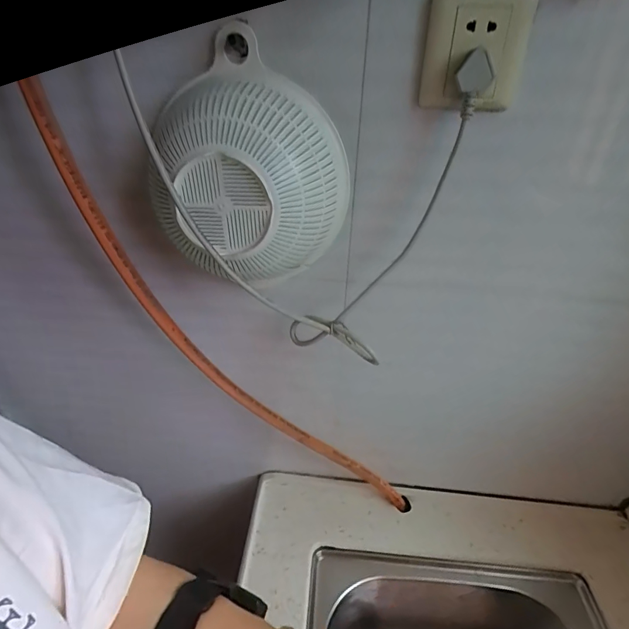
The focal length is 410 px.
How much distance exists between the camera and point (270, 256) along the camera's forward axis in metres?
0.390

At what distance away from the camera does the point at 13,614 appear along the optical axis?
0.782 feet

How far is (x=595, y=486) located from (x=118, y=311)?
0.750 metres

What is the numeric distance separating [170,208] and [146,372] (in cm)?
31.1

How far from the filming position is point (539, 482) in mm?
639

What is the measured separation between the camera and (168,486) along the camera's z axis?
27.79 inches

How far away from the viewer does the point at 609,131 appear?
0.394m

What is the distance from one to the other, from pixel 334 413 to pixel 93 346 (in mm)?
364

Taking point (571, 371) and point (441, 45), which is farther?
point (571, 371)

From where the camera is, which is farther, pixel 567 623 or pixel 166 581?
pixel 567 623

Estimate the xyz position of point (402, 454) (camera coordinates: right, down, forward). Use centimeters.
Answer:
(14.0, 22.3, 64.9)

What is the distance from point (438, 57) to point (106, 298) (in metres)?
0.474

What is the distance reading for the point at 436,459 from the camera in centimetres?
64.5

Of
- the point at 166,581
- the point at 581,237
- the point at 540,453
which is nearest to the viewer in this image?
the point at 166,581

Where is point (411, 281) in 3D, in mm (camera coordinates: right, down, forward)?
(110, -38, 465)

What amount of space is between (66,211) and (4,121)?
103 mm

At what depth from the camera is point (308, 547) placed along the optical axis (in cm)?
60.2

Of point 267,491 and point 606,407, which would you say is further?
point 267,491

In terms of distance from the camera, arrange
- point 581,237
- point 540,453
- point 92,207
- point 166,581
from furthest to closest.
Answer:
point 540,453
point 581,237
point 92,207
point 166,581

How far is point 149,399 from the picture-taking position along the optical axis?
62.9cm

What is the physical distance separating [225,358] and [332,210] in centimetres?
28.3

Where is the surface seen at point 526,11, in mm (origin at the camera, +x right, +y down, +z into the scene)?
(173, -246, 332)

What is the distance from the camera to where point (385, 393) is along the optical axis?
1.919 feet
